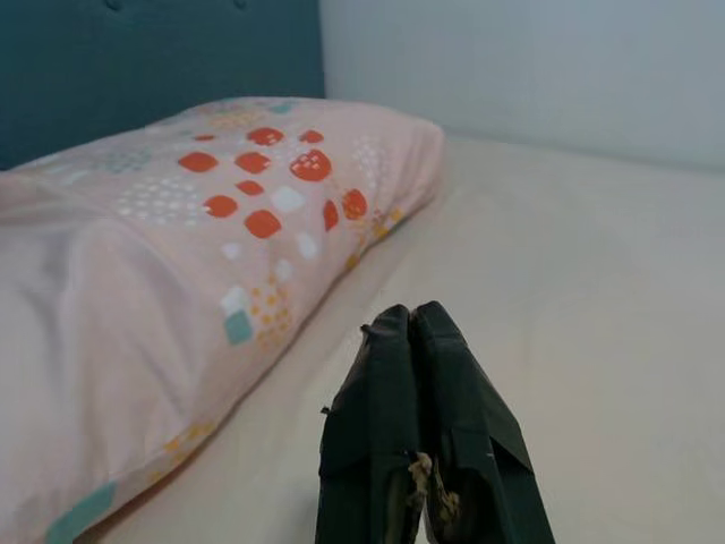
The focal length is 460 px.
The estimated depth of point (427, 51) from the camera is 0.828 m.
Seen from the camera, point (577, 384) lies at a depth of 0.336 m.
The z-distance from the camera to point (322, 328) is 0.392 m.
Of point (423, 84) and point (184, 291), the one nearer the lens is point (184, 291).
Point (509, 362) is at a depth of 0.357 m.
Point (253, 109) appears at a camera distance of 0.494 m.
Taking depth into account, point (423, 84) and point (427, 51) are 0.056 m apart.
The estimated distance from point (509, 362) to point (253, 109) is 0.364 m.
